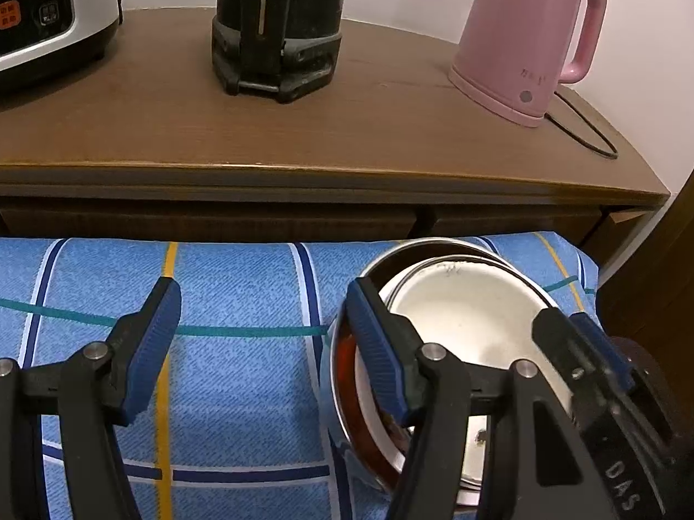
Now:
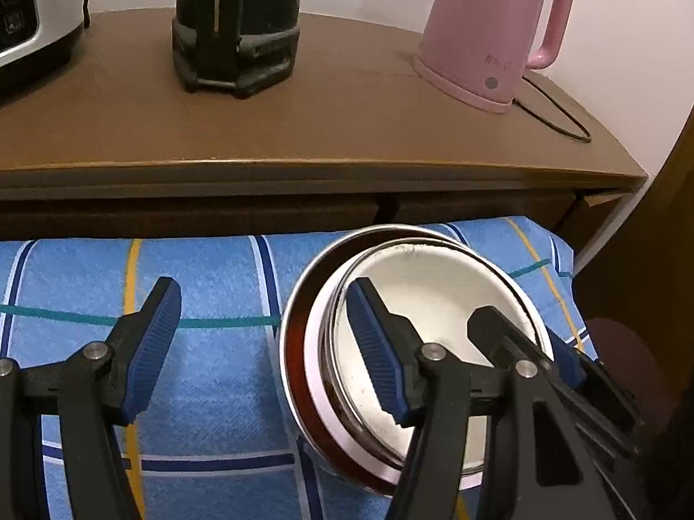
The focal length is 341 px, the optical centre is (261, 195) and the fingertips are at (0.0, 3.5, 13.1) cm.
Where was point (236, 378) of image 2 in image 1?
[275, 390]
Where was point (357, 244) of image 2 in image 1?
[406, 256]
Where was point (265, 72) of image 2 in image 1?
[308, 77]
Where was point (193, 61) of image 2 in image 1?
[236, 63]
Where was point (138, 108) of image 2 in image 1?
[177, 108]
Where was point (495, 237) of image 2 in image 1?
[527, 252]
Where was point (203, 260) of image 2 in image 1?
[243, 268]
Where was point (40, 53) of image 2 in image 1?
[74, 47]
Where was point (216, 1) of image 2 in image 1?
[262, 3]
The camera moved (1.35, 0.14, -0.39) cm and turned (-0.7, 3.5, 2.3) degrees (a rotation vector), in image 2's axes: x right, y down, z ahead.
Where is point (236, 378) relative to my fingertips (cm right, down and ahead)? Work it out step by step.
Match in image 1: (275, 390)
Lens distortion: too large to triangulate
Depth by eye ≈ 15.3 cm
Right of the camera ≈ -1.2 cm
Down from the camera ≈ 9.2 cm
Offset = (right, down, depth) - fingertips = (-1.2, 9.2, 15.3) - (0.0, 3.5, 13.1) = (-1.2, 5.7, 2.2) cm
Would closing now pinch that exact spot? no
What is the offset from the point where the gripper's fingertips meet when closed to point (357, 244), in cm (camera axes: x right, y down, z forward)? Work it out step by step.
Match in image 1: (406, 256)
Lens distortion: too large to triangulate
Depth by eye ≈ 15.2 cm
Right of the camera = (x - centre x) * depth / focal length = (357 - 261) * 15.2 / 341 = 4.3 cm
Down from the camera = (y - centre y) * depth / focal length = (244 - 195) * 15.2 / 341 = 2.2 cm
Offset = (right, down, depth) - fingertips = (4.3, 2.2, 15.2) - (0.0, 3.5, 13.1) = (4.3, -1.3, 2.1) cm
Would closing now pinch that exact spot? no
